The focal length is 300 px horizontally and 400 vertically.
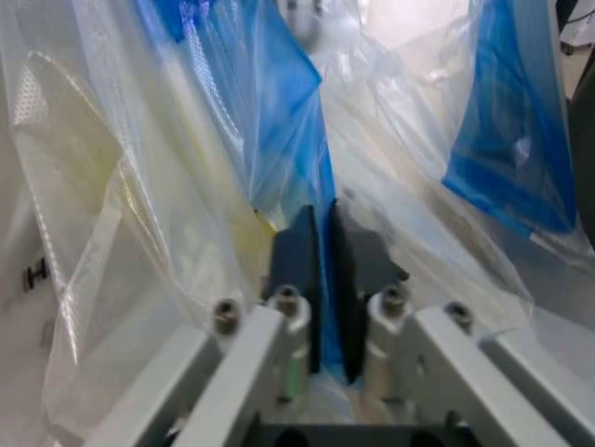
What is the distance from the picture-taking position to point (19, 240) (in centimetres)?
19.6

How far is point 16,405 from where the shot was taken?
23.0 centimetres

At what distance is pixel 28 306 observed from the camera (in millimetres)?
218

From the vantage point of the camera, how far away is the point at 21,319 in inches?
8.51

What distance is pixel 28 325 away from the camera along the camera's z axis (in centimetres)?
22.2
